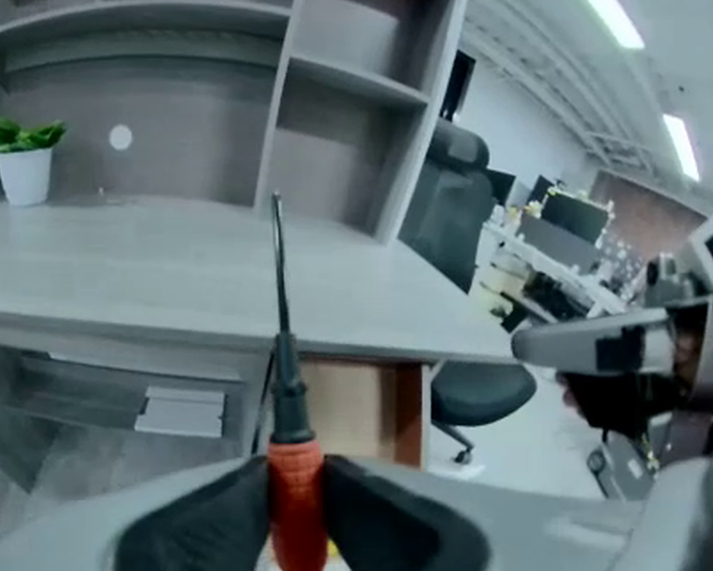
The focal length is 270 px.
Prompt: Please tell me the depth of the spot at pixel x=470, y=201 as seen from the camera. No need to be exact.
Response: 108 cm.

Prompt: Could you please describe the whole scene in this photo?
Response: The view is of an indoor workspace with a grey desk that has shelves above it and an open drawer below. In front of the camera, the gripper holds a tool with a red-orange handle and a thin metal tip. Office furniture, screens and bright ceiling lights can be seen in the background on the right.

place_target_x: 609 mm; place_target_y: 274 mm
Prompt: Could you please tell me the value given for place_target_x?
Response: The value given for place_target_x is 609 mm.

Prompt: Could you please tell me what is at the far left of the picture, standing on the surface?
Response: A green plant in a white pot

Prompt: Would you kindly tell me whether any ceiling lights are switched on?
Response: Yes, there are lit ceiling lights.

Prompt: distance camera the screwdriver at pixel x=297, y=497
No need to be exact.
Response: 8 cm.

